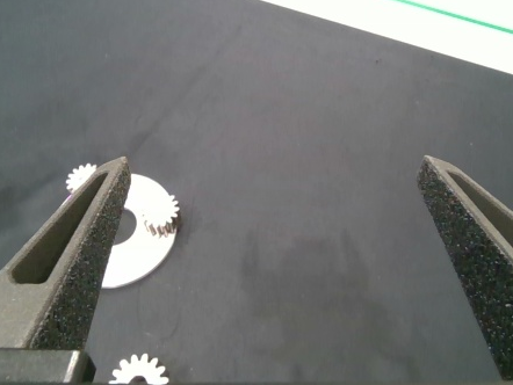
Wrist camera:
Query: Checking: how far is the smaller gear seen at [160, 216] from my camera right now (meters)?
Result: 0.406
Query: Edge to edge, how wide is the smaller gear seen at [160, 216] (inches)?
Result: 1.6
